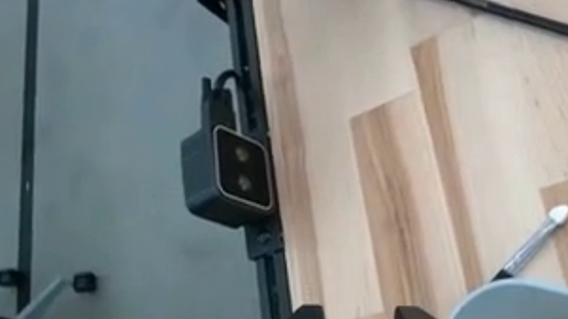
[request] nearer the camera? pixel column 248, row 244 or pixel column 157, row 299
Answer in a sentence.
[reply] Pretty sure it's pixel column 248, row 244.
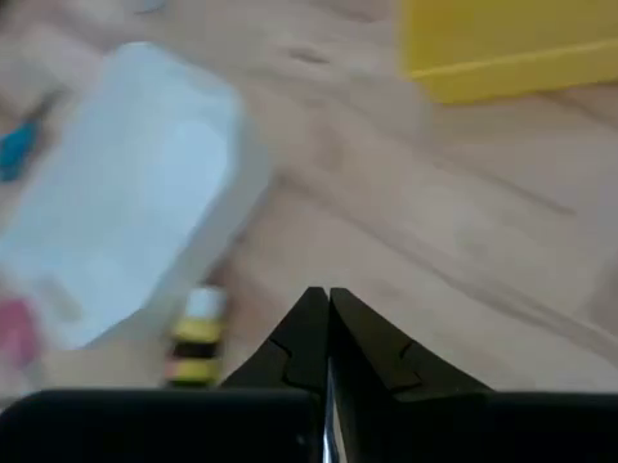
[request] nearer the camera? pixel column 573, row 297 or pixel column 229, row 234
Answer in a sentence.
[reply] Pretty sure it's pixel column 573, row 297.
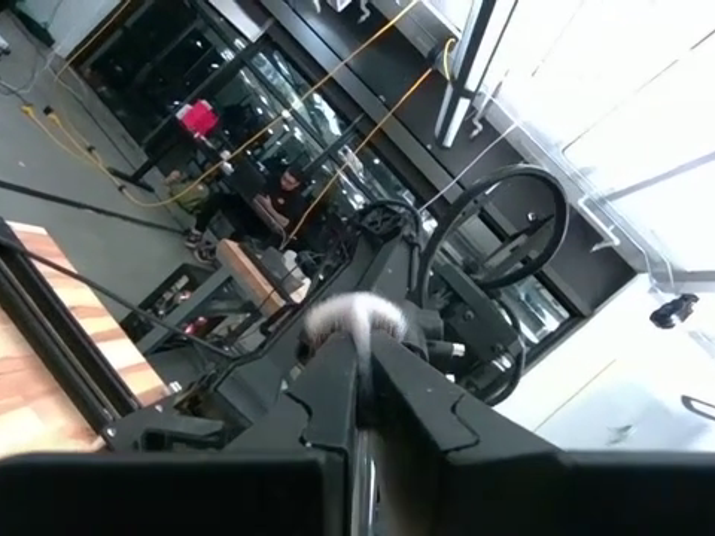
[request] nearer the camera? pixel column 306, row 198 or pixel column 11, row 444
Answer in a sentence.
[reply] Pretty sure it's pixel column 11, row 444.
